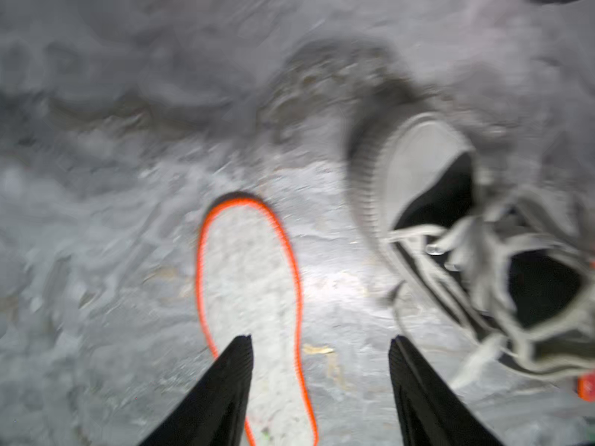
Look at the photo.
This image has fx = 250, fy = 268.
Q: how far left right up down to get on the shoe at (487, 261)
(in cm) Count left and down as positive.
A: -9.4, -0.1
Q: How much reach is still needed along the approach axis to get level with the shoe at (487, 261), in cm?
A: 5.2
